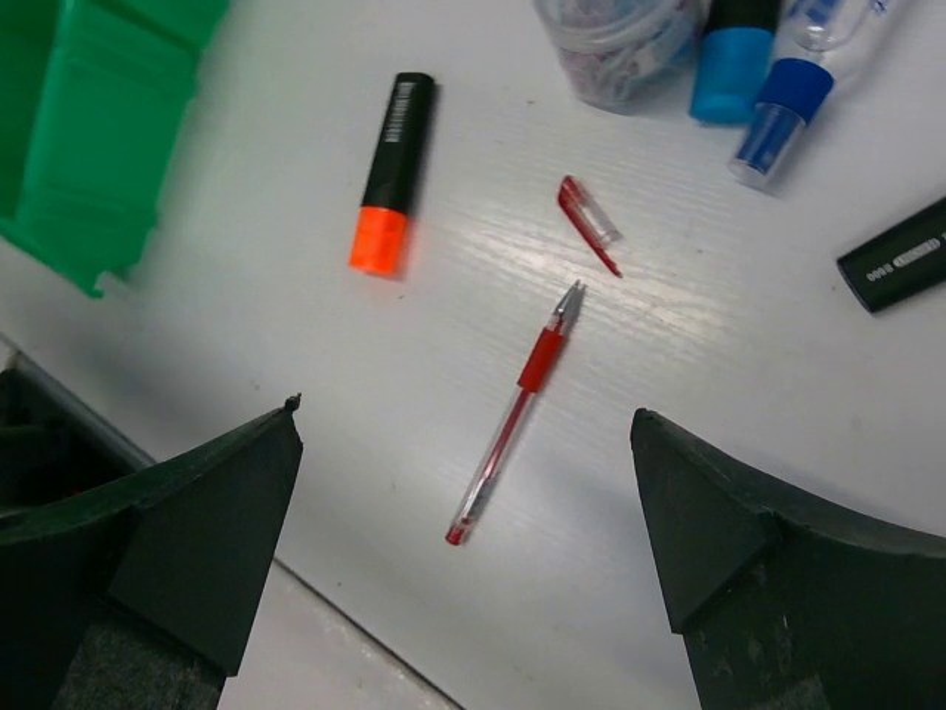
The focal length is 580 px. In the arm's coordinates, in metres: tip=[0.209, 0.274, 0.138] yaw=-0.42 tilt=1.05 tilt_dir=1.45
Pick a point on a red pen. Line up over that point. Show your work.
Red pen: pixel (547, 351)
Spot straight below the gripper: (601, 419)
Offset right in the image ≈ -0.022 m
Offset up in the image ≈ 0.030 m
Image right, in the arm's axes = (cos(yaw), sin(yaw)) = (cos(-0.42), sin(-0.42)) = (0.913, -0.408)
Image up, in the arm's axes = (-sin(yaw), cos(yaw)) = (0.408, 0.913)
Move = offset right · image right + offset up · image up = -0.022 · (0.913, -0.408) + 0.030 · (0.408, 0.913) = (-0.008, 0.036) m
New position = tip + move = (0.209, 0.274) + (-0.008, 0.036) = (0.201, 0.310) m
Length of the move = √((-0.008)² + 0.036²) = 0.037 m
Already lined up (within 0.02 m)? 0.037 ≥ 0.02, so no
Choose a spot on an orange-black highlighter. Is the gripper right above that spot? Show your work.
Orange-black highlighter: pixel (379, 244)
Spot straight below the gripper: (601, 419)
Offset right in the image ≈ -0.107 m
Offset up in the image ≈ 0.088 m
Image right, in the arm's axes = (cos(yaw), sin(yaw)) = (cos(-0.42), sin(-0.42)) = (0.913, -0.408)
Image up, in the arm's axes = (-sin(yaw), cos(yaw)) = (0.408, 0.913)
Move = offset right · image right + offset up · image up = -0.107 · (0.913, -0.408) + 0.088 · (0.408, 0.913) = (-0.062, 0.124) m
New position = tip + move = (0.209, 0.274) + (-0.062, 0.124) = (0.147, 0.398) m
Length of the move = √((-0.062)² + 0.124²) = 0.139 m
Lined up (within 0.02 m)? 0.139 ≥ 0.02, so no
